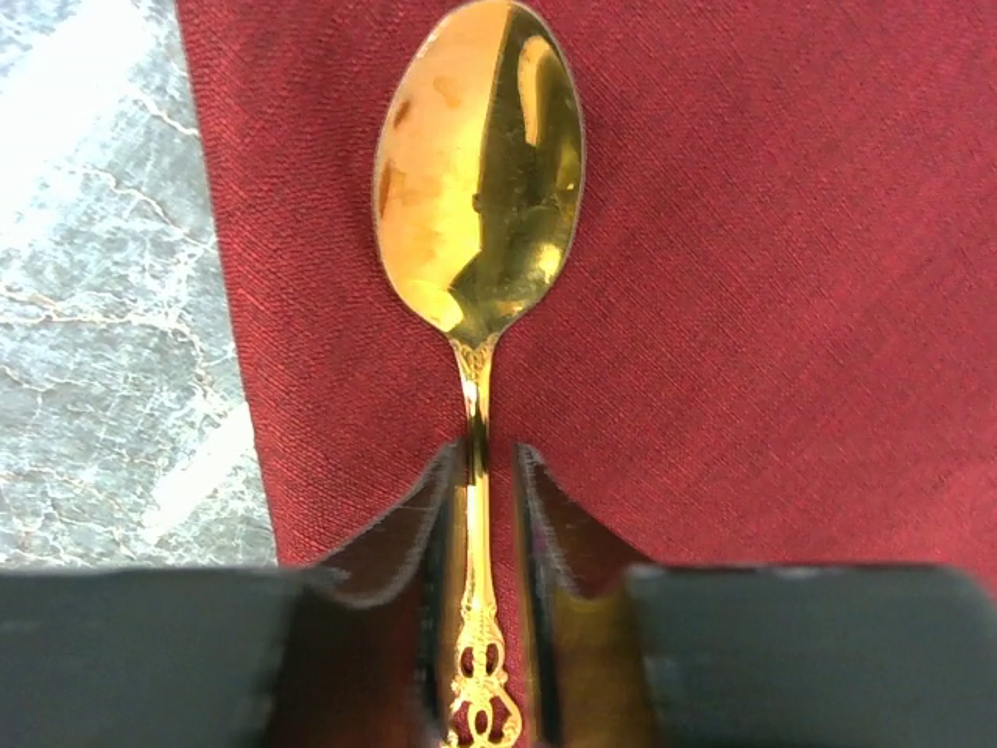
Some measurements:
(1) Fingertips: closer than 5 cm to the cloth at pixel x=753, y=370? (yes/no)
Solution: no
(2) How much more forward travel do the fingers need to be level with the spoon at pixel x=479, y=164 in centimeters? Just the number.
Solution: 2.6
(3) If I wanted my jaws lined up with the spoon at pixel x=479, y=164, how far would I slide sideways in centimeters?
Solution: left by 0.1
